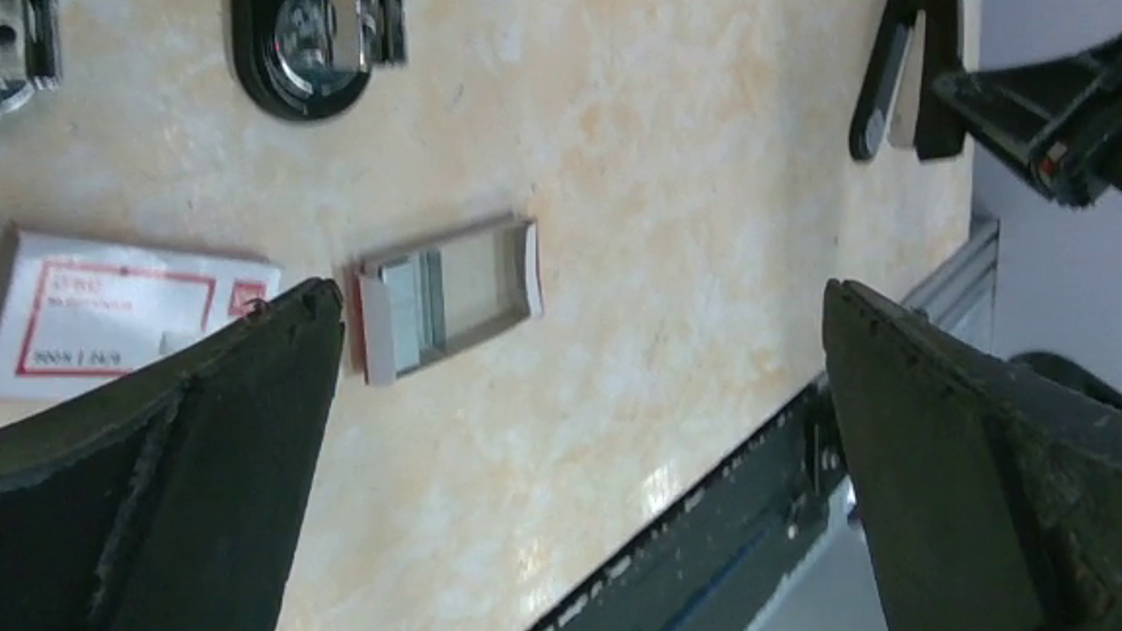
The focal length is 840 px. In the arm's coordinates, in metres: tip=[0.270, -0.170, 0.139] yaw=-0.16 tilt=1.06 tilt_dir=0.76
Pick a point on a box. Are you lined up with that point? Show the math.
Box: pixel (110, 302)
Going straight down, the gripper lands at: (245, 227)
Offset right in the image ≈ -0.041 m
Offset up in the image ≈ -0.013 m
Image right, in the arm's axes = (cos(yaw), sin(yaw)) = (cos(-0.16), sin(-0.16)) = (0.987, -0.159)
Image up, in the arm's axes = (-sin(yaw), cos(yaw)) = (0.159, 0.987)
Move = offset right × image right + offset up × image up = -0.041 × (0.987, -0.159) + (-0.013) × (0.159, 0.987) = (-0.043, -0.006) m
New position = tip + move = (0.270, -0.170) + (-0.043, -0.006) = (0.227, -0.176) m
Distance to move = √((-0.043)² + (-0.006)²) = 0.043 m
Lined up (within 0.02 m)? 0.043 ≥ 0.02, so no
